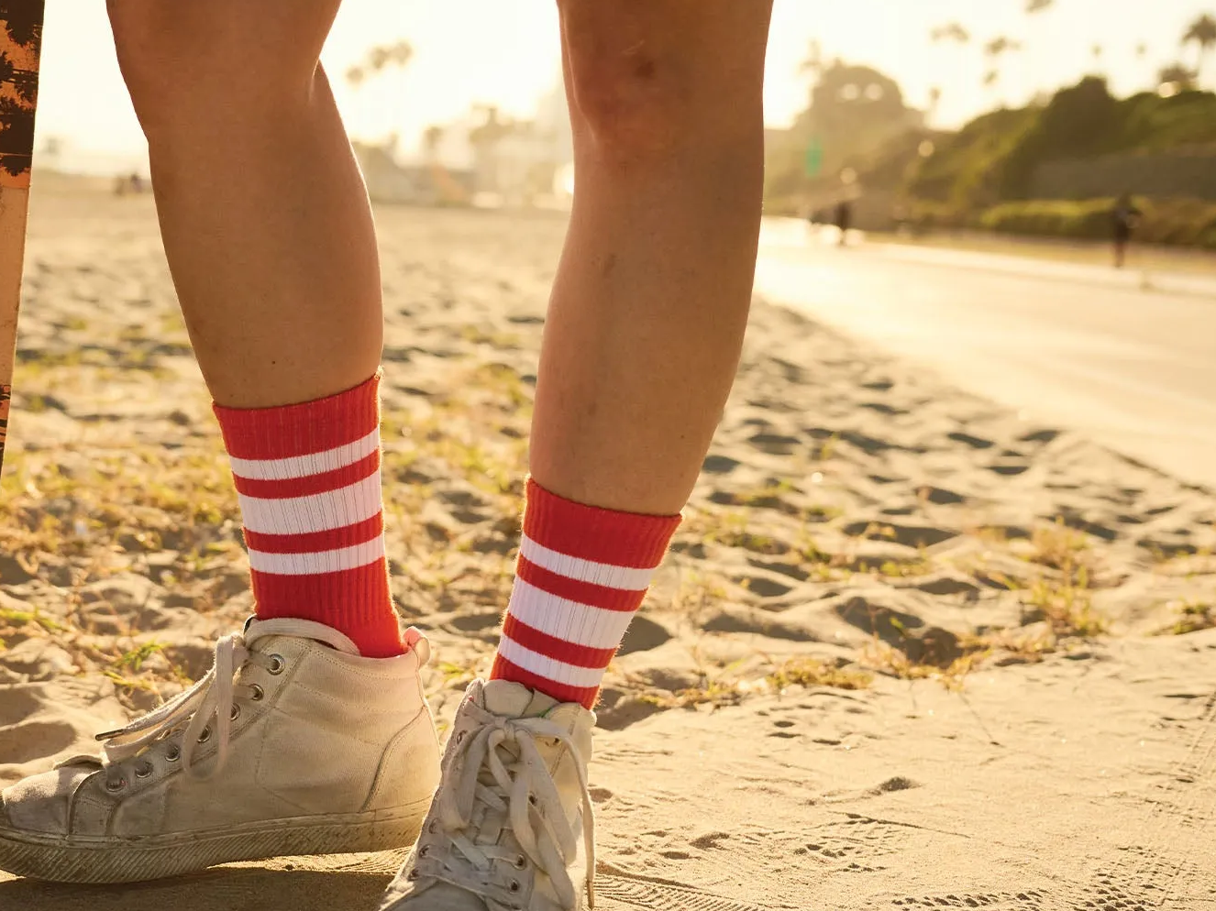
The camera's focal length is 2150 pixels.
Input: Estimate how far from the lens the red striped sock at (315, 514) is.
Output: 1.26 metres from the camera.
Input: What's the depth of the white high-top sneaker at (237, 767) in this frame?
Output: Its depth is about 1.26 metres.
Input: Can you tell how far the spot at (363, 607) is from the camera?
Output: About 1.29 metres.
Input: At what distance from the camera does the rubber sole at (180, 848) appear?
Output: The rubber sole at (180, 848) sits about 1.24 metres away.
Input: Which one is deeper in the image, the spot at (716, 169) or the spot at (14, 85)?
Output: The spot at (14, 85) sits farther back.
